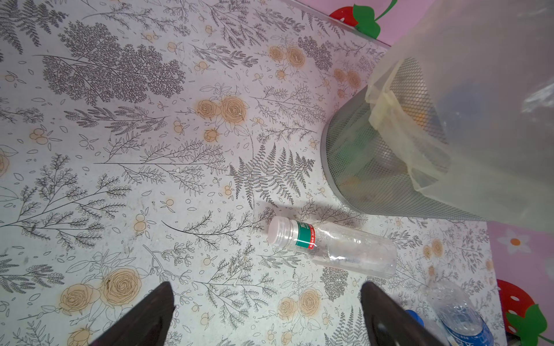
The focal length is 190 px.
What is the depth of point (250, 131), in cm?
31.1
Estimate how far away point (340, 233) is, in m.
0.272
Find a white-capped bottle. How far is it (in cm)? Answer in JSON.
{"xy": [335, 245], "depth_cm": 26.5}
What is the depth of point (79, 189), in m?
0.223
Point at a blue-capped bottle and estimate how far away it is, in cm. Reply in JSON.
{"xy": [451, 303], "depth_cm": 40.9}
